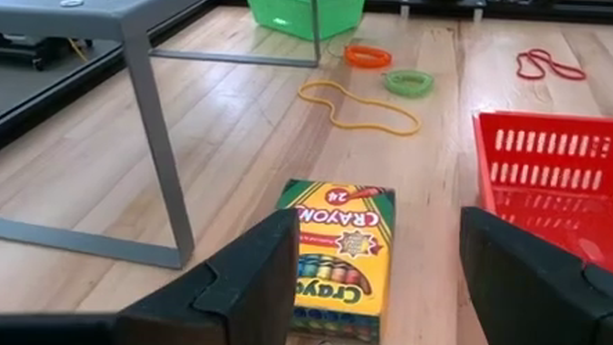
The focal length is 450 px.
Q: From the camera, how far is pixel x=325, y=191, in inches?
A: Roughly 11.4 in
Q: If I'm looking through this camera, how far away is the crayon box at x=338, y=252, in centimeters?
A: Roughly 24.8 cm
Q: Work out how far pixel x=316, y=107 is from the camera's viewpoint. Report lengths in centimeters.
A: Roughly 44.2 cm
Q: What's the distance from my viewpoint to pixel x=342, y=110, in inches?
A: Roughly 17.2 in
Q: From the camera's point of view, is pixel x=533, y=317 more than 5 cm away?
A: Yes
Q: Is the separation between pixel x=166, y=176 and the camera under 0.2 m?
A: No
